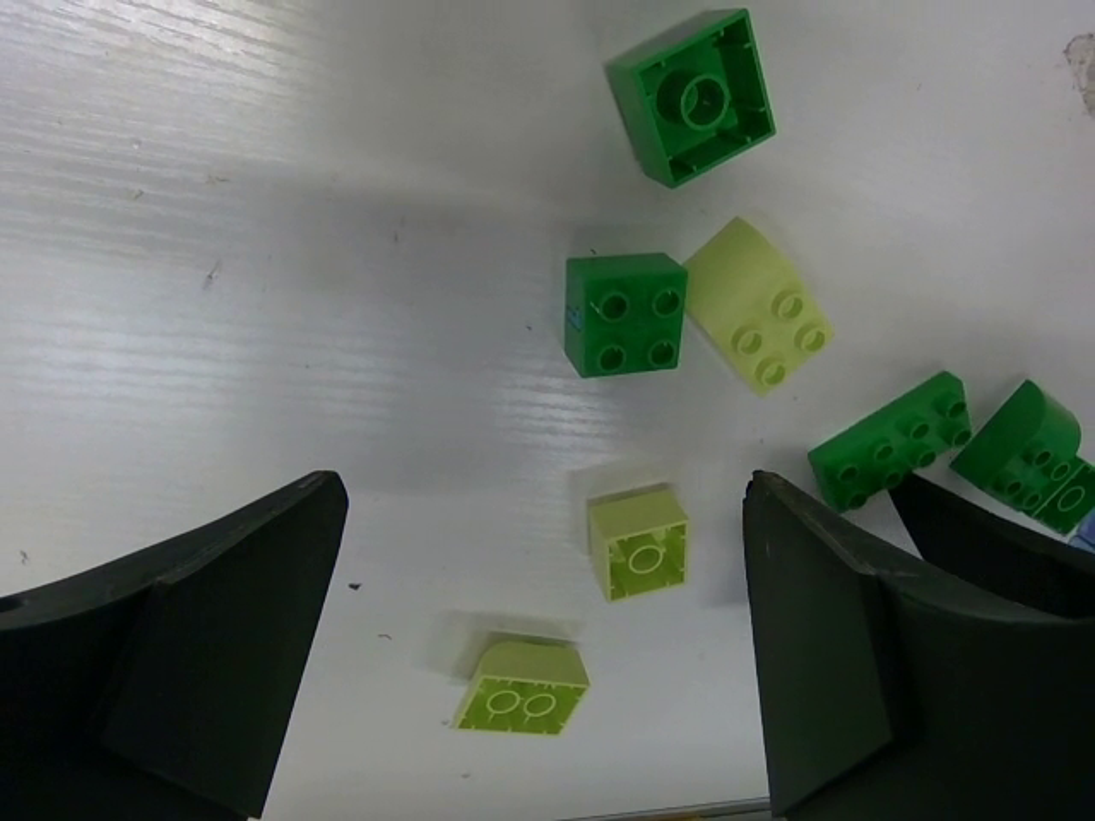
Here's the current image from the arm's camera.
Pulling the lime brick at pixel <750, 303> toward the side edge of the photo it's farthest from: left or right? left
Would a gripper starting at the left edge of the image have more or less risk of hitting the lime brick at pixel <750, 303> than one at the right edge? less
